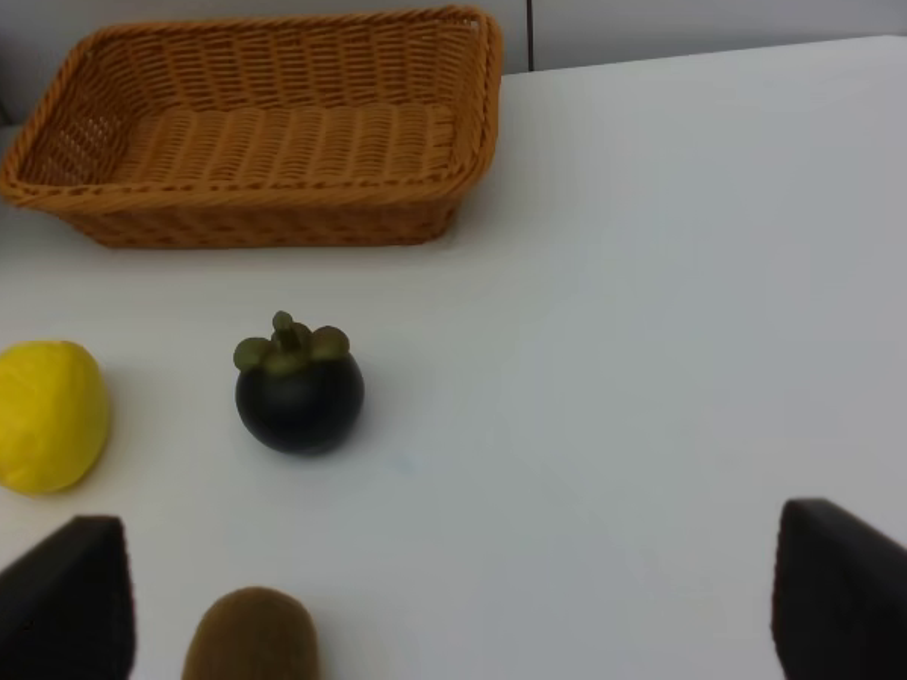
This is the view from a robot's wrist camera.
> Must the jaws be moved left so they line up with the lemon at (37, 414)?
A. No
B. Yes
B.
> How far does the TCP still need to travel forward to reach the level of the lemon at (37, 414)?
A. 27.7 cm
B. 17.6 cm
A.
